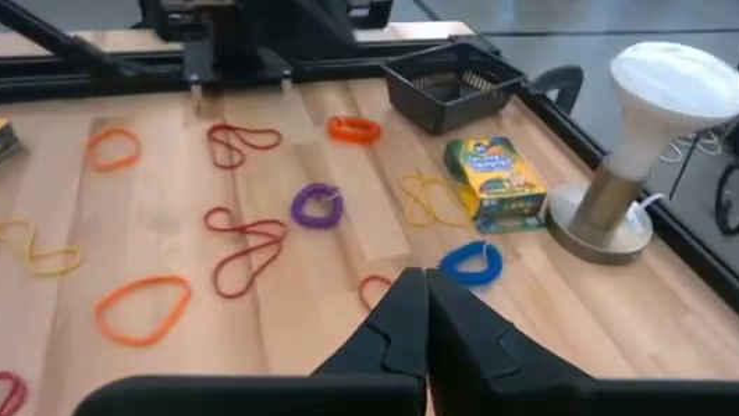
What's the z-distance of the point at x=273, y=112 from the camera? Measure in mm. Digits only.
Answer: 540
Let me know the depth of the point at x=450, y=11. Measure in mm. Digits only.
Answer: 3200
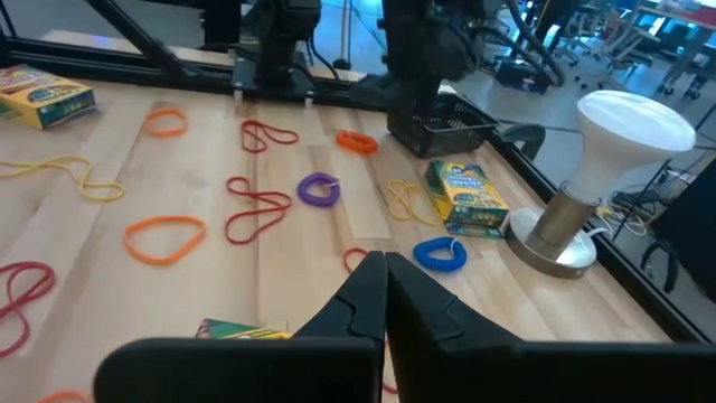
What's the z-distance of the point at x=294, y=281 from the camera? Measure in mm. Digits only.
Answer: 309
Let me know the depth of the point at x=238, y=212. Measure in mm. Digits only.
Answer: 361
